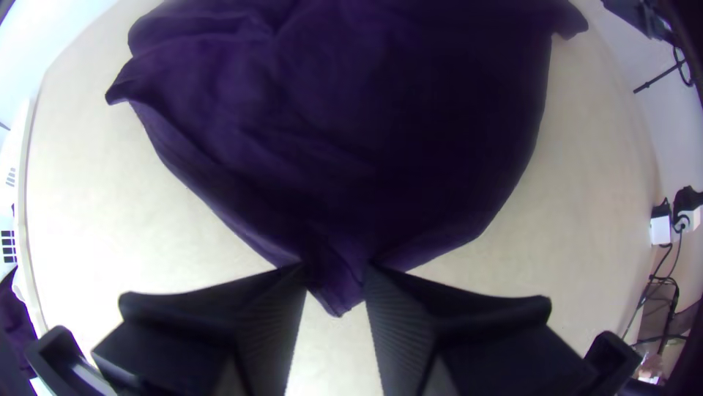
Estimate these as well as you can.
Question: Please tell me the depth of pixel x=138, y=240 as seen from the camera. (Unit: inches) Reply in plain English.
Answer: Pixel x=138, y=240 sits 5.1 inches from the camera.

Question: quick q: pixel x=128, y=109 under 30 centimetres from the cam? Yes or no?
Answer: yes

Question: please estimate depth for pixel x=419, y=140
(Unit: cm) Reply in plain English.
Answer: Pixel x=419, y=140 lies at roughly 14.3 centimetres from the camera.

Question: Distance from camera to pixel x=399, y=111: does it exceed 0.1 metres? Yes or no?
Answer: yes

